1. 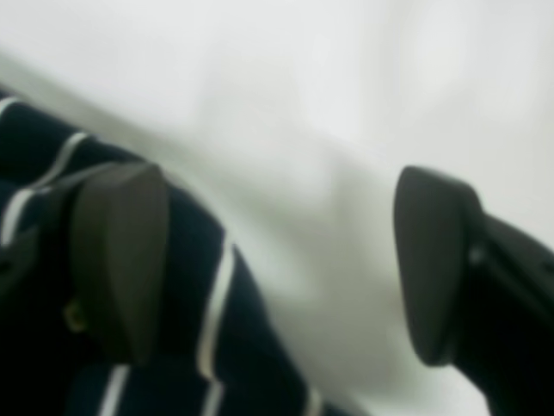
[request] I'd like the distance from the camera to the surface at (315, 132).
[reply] 14.5 centimetres
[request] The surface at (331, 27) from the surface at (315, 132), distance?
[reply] 3.3 centimetres
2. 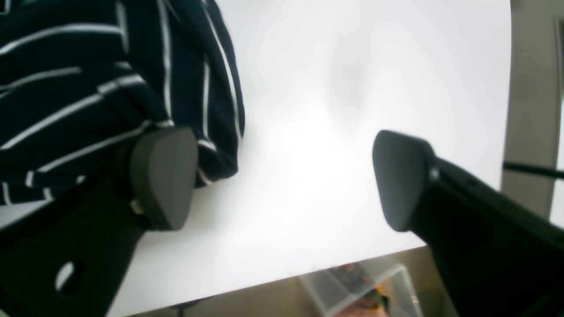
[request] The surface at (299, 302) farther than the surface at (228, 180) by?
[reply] 89.4 centimetres
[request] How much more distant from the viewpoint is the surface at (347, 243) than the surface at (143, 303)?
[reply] 6.0 centimetres
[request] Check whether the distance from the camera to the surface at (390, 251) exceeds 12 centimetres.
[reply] yes
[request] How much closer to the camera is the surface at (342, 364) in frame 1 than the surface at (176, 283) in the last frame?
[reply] 6.8 centimetres
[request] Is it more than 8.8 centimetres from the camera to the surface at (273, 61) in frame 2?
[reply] yes
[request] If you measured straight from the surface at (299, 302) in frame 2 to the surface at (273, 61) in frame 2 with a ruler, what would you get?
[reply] 116.5 centimetres
